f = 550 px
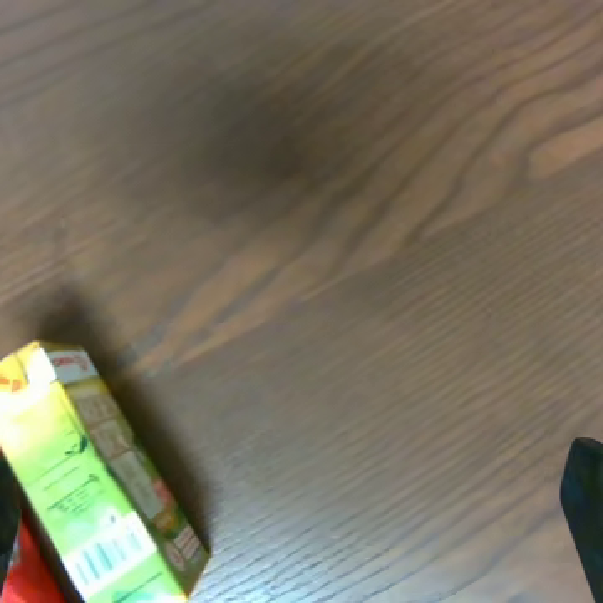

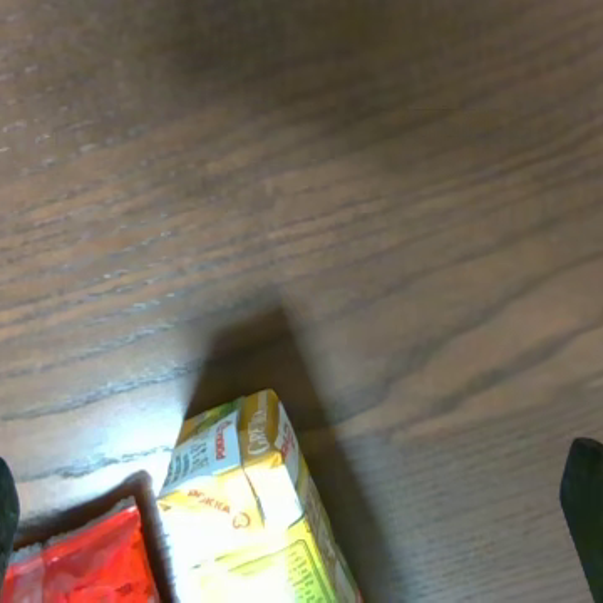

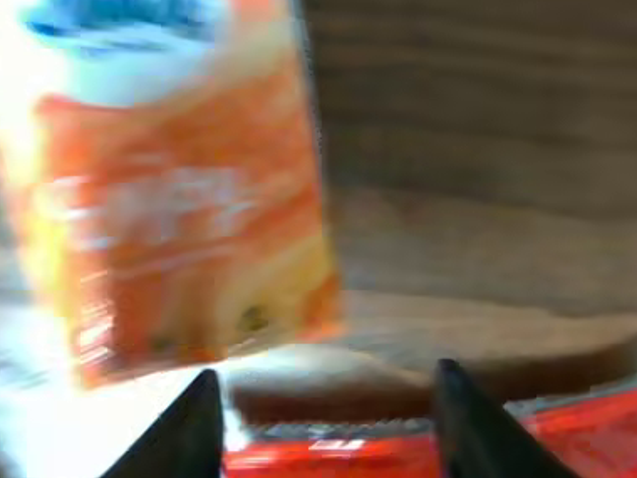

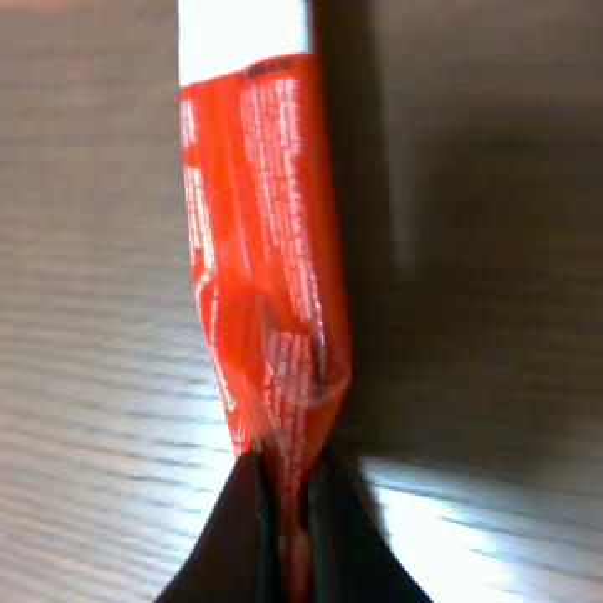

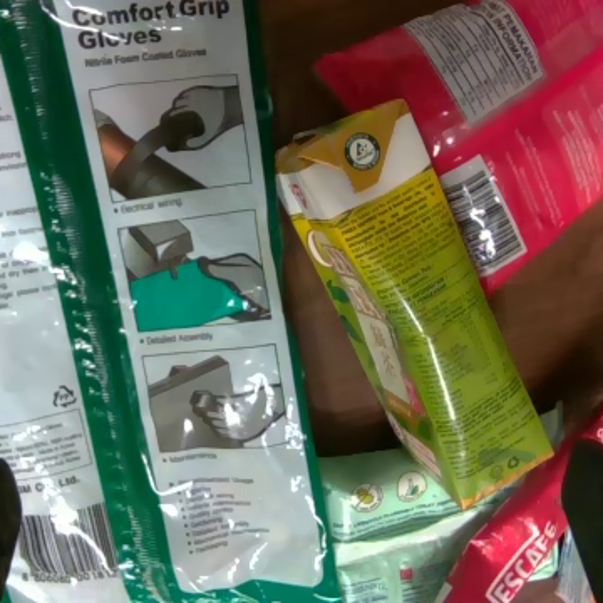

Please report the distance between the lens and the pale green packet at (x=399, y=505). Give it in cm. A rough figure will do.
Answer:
22
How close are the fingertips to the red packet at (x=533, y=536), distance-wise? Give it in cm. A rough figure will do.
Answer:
17
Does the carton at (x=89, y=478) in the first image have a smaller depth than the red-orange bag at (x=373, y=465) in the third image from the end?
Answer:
No.
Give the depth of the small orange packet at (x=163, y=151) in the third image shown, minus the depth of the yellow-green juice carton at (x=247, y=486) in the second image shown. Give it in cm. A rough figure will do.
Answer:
-5
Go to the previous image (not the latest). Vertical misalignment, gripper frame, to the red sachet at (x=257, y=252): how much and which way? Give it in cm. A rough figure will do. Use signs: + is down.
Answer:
-4
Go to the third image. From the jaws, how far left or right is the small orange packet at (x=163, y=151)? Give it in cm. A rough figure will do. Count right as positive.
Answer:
-3
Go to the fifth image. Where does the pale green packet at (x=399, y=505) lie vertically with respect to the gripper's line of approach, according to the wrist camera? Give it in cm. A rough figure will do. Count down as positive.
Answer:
+9
